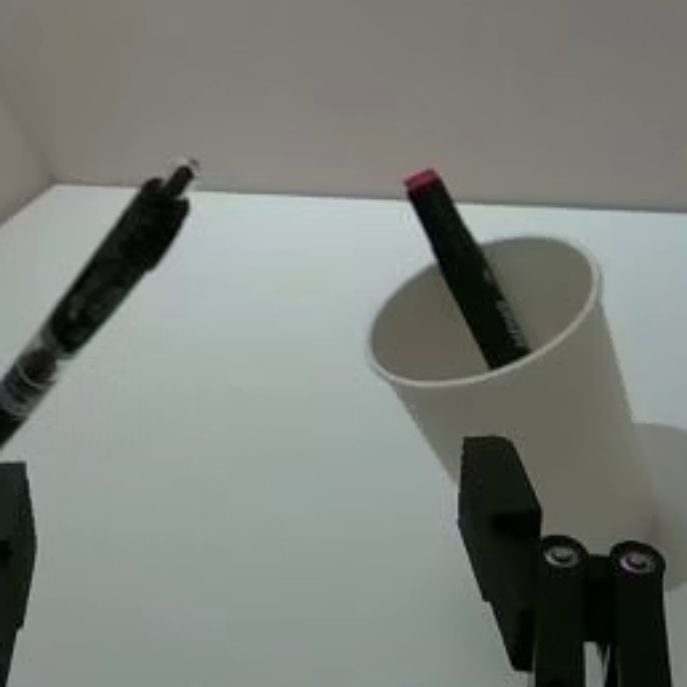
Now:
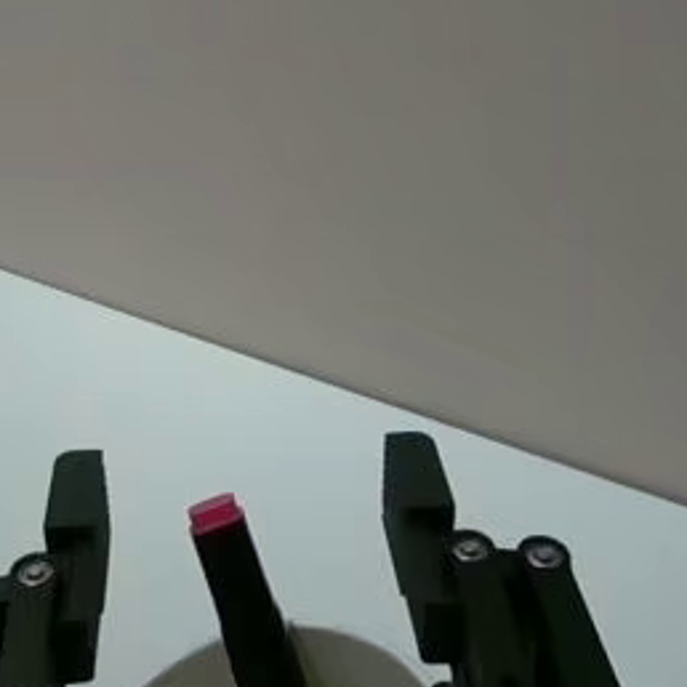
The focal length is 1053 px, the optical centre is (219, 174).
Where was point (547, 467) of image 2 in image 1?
[669, 219]
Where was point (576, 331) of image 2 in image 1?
[668, 101]
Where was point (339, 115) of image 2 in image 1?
out of view
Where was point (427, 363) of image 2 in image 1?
[565, 165]
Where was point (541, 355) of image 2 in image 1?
[647, 129]
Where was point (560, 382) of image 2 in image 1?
[665, 147]
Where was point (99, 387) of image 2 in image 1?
[313, 246]
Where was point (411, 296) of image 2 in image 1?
[543, 112]
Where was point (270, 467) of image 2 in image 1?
hidden
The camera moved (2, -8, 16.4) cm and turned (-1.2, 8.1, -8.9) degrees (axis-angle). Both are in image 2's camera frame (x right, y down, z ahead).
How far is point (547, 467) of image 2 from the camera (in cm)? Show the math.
Match in image 1: (669, 219)
Lens distortion: small
Corrected for the turn = (669, 219) rotated by (1.2, -8.1, 8.9) degrees = (492, 250)
Parallax in y = 250 - 467 = -217 px
Pixels from centre = 250 - 174 = 76 px
Depth = (focal length * move down - pixels from centre * move ahead) / parallax = (1053 * (-8) - 76 * 16.4) / (-217) = (-8424 - 1246.4) / (-217) = -9670.4 / (-217) = 44.6 cm
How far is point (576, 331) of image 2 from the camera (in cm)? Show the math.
Match in image 1: (668, 101)
Lens distortion: small
Corrected for the turn = (668, 101) rotated by (1.2, -8.1, 8.9) degrees = (509, 139)
Parallax in y = 139 - 331 = -192 px
Pixels from centre = 139 - 174 = -35 px
Depth = (focal length * move down - pixels from centre * move ahead) / parallax = (1053 * (-8) - (-35) * 16.4) / (-192) = (-8424 - (-574)) / (-192) = -7850 / (-192) = 40.9 cm
